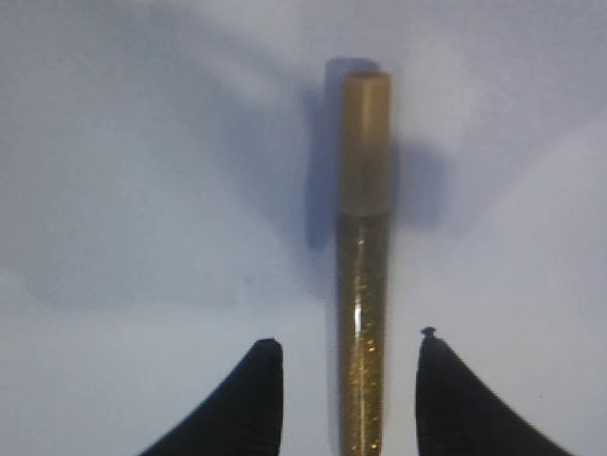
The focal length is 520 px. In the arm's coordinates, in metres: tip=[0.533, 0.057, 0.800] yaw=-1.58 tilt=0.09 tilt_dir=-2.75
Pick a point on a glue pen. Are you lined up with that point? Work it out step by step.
Glue pen: pixel (363, 299)
Going straight down, the gripper lands at: (347, 317)
Offset right in the image ~ 0.004 m
Offset up in the image ~ 0.005 m
Image right, in the arm's axes = (cos(yaw), sin(yaw)) = (cos(-1.58), sin(-1.58)) = (-0.009, -1.000)
Image up, in the arm's axes = (-sin(yaw), cos(yaw)) = (1.000, -0.009)
Move = offset right * image right + offset up * image up = 0.004 * (-0.009, -1.000) + 0.005 * (1.000, -0.009) = (0.005, -0.004) m
Goal = tip + move = (0.533, 0.057) + (0.005, -0.004) = (0.538, 0.053) m
Distance to move = sqrt(0.005**2 + (-0.004)**2) = 0.006 m
Lined up (within 0.02 m)? 0.006 < 0.02, so yes
